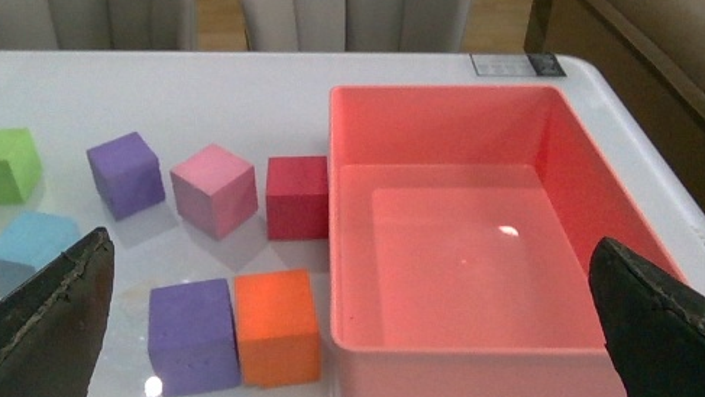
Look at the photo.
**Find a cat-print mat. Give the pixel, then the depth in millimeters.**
I can't tell, because I don't see any cat-print mat.

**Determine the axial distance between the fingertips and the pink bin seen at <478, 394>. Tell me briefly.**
About 168 millimetres along the axis.

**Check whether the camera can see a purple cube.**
yes

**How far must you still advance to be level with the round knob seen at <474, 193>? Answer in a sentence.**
This image doesn't seem to have a round knob in it.

